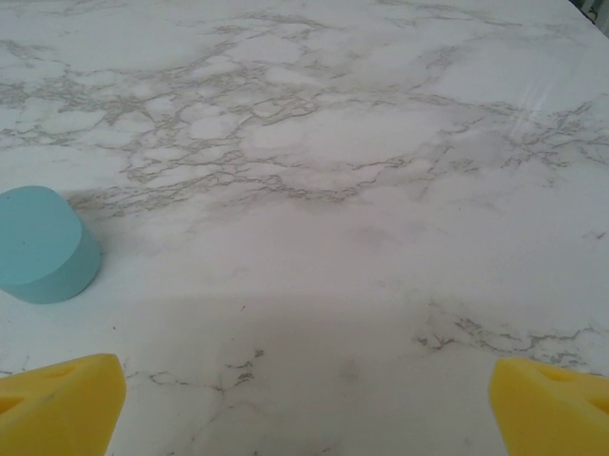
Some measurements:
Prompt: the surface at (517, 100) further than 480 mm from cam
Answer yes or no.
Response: no

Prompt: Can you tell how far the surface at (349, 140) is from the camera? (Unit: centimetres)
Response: 22.7 cm

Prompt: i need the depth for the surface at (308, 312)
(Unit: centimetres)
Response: 16.1 cm

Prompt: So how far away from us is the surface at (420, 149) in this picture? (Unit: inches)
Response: 8.7 in

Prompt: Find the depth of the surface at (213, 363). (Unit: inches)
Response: 5.8 in

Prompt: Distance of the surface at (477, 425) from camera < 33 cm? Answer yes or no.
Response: yes

